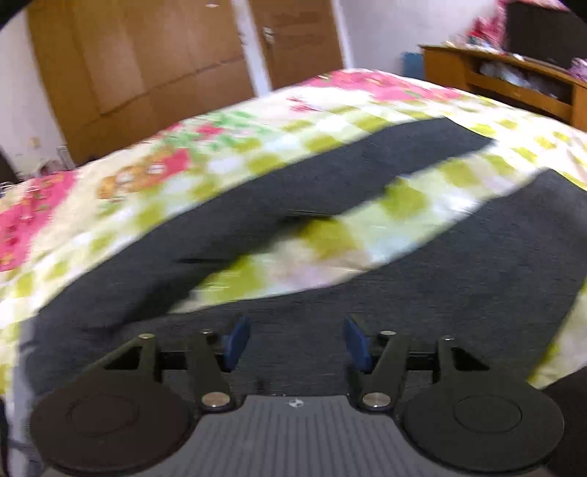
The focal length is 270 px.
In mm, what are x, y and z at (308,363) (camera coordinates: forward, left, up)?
(157, -8, -67)

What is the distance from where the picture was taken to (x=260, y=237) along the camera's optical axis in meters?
0.27

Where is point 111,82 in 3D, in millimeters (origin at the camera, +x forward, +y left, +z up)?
(1412, 1405, 1306)

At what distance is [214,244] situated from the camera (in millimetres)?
259

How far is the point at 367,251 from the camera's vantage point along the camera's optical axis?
25.8 cm

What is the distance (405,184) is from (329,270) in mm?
147

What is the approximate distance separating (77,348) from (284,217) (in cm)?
25.8

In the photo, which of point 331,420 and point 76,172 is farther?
point 76,172

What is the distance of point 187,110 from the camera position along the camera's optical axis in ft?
5.96

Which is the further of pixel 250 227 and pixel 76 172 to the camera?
pixel 76 172

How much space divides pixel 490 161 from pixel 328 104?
1.394 feet

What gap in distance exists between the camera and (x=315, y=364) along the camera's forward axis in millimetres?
156

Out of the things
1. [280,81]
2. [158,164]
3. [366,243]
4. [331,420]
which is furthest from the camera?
[280,81]

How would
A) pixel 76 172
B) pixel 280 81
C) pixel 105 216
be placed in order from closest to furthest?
pixel 105 216, pixel 76 172, pixel 280 81

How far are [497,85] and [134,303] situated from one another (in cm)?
150.2

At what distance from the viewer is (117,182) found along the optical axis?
24.80 inches

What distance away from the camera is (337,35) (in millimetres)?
2170

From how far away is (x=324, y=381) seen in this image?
14.2 cm

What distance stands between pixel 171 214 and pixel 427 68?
1.62 m

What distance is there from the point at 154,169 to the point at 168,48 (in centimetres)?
168.1

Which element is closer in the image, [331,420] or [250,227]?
[331,420]

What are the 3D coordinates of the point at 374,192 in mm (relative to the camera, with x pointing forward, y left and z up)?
(312, -95, 73)

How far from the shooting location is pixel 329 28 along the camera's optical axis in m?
2.10
